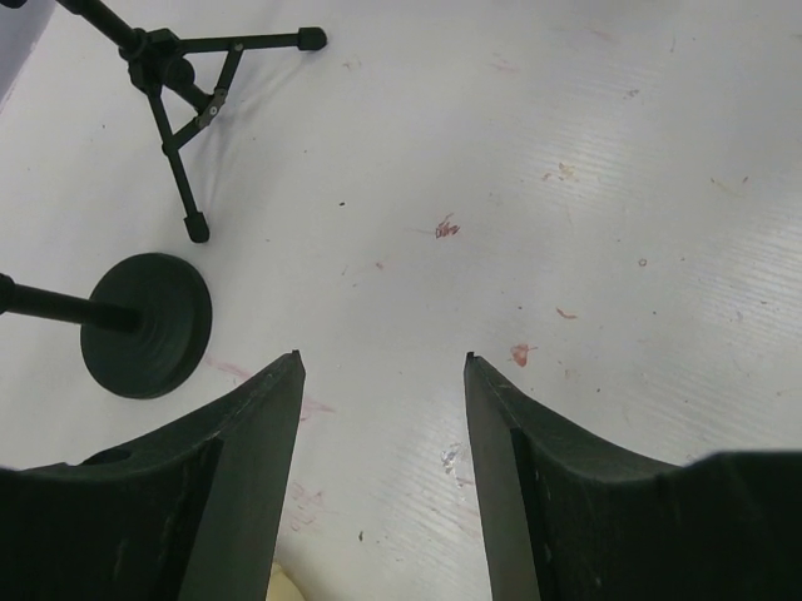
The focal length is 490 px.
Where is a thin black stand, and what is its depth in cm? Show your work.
Location: (145, 319)
Opposite edges: (101, 279), (118, 394)
Apparent size = √((118 - 101)² + (394 - 279)²) = 116 px
Actual size ≈ 9.1 cm
Depth = focal length · actual size / apparent size = 490 · 9.1 / 116 = 38.4 cm
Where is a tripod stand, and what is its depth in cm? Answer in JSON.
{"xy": [154, 55], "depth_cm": 31.4}
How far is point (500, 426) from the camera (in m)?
0.09
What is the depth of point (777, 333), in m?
0.25
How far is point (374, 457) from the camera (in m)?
0.30
